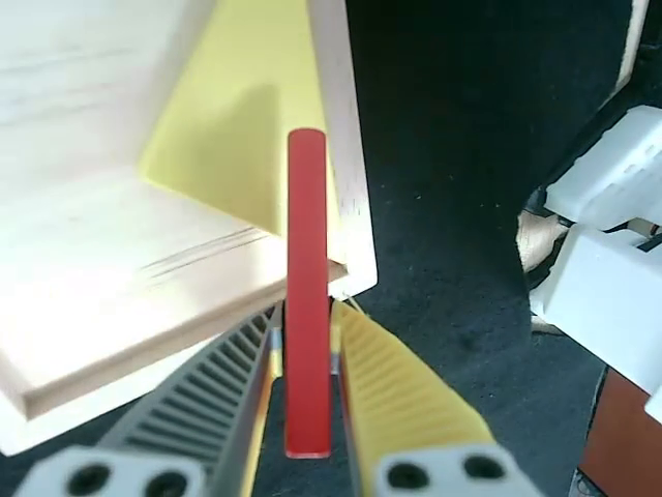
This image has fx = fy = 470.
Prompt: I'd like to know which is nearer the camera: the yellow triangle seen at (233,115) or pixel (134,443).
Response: pixel (134,443)

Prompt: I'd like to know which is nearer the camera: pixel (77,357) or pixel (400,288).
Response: pixel (77,357)

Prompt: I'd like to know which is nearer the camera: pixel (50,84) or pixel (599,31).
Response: pixel (50,84)

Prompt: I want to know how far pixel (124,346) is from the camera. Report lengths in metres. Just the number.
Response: 0.145

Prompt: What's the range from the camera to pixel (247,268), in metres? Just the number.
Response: 0.148

